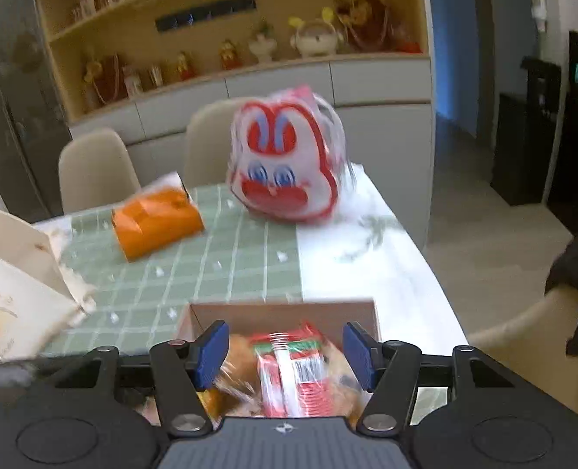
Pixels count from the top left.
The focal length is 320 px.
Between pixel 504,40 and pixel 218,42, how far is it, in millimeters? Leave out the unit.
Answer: 2254
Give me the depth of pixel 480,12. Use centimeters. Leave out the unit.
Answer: 194.4
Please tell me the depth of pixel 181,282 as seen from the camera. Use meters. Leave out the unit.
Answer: 0.467
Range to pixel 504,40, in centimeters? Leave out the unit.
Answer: 184.3
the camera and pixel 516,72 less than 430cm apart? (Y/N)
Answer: Y.
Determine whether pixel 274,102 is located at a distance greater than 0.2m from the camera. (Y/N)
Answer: Y.
